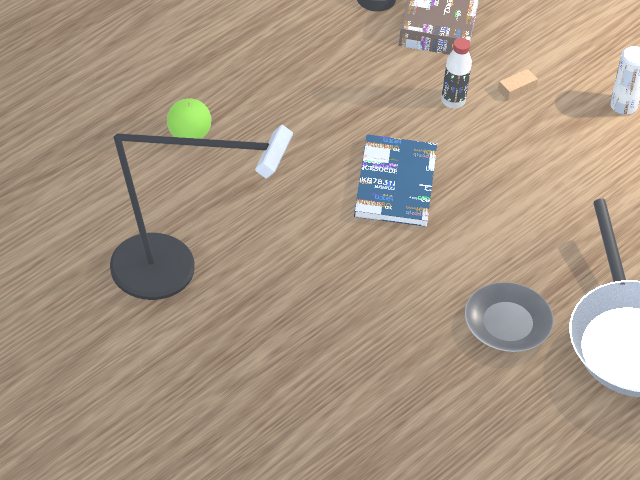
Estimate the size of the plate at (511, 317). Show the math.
Real size ≈ 14.9 cm
Edge pixels: (465, 317), (552, 317)
Size in the image = 552 - 465 = 87 px
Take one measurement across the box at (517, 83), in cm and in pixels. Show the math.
Real size ≈ 7.4 cm
Edge pixels: (500, 92), (535, 76)
Size in the image = sqrt((535 - 500)^2 + (92 - 76)^2) = 38 px
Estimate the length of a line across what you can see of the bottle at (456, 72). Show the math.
Real size ≈ 4.6 cm
Edge pixels: (445, 71), (469, 74)
Size in the image = sqrt((469 - 445)^2 + (74 - 71)^2) = 24 px
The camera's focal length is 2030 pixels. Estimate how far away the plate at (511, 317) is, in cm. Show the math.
Depth = focal length * real size / size in the image = 2030 * 14.9 / 87 = 347.7 cm
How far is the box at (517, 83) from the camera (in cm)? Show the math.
Depth = focal length * real size / size in the image = 2030 * 7.4 / 38 = 395.3 cm
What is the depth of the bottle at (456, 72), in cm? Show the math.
Depth = focal length * real size / size in the image = 2030 * 4.6 / 24 = 389.1 cm
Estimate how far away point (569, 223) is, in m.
3.627
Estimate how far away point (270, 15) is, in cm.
393.5
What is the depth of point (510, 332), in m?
3.451
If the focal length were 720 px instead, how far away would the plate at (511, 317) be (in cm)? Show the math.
Depth = focal length * real size / size in the image = 720 * 14.9 / 87 = 123.3 cm
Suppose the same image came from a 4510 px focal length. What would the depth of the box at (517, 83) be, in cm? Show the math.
Depth = focal length * real size / size in the image = 4510 * 7.4 / 38 = 878.3 cm
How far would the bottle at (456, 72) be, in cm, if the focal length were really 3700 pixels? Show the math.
Depth = focal length * real size / size in the image = 3700 * 4.6 / 24 = 709.2 cm
